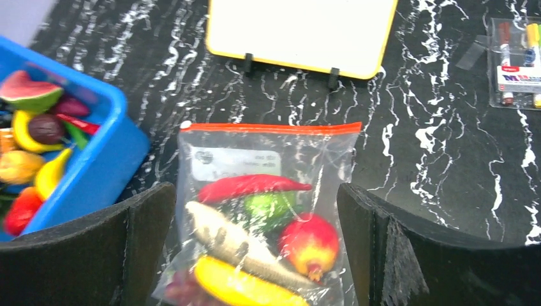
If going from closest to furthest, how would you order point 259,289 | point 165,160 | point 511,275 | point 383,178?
point 511,275 → point 259,289 → point 383,178 → point 165,160

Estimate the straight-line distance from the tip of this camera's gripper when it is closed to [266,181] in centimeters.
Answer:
20.3

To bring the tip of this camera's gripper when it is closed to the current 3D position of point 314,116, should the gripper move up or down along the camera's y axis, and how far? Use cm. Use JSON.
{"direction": "up", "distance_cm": 8.0}

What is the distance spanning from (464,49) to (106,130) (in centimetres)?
54.2

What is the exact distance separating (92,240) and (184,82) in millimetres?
481

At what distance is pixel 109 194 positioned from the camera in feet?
1.378

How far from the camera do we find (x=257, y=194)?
34.3 cm

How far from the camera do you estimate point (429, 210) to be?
36.3 cm

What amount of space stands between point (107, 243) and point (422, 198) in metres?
0.383

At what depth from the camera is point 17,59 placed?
18.46 inches

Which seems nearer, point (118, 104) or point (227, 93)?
point (118, 104)

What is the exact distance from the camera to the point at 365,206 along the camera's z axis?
11.0 centimetres

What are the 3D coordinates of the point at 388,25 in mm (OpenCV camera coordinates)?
(170, -188, 395)

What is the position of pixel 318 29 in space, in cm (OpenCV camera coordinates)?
(7.4, -19.5, 42.6)

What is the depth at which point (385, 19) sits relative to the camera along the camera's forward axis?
1.293ft

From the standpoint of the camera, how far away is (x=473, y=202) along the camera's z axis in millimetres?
356

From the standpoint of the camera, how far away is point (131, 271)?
0.321ft

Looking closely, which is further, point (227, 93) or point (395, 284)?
point (227, 93)

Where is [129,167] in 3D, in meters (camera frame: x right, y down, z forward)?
(-0.225, 0.019, 0.440)

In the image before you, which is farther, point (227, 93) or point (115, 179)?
point (227, 93)

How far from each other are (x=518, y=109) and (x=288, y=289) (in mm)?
402

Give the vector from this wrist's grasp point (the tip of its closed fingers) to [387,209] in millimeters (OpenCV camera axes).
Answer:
(51, 3, -48)

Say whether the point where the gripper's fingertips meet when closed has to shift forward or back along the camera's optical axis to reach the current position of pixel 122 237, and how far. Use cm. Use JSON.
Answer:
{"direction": "back", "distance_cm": 5.7}

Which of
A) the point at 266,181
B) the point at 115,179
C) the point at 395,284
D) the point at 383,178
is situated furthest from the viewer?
the point at 115,179

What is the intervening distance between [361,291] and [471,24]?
0.516 metres

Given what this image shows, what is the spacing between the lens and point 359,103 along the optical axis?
435mm

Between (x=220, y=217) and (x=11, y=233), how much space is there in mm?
344
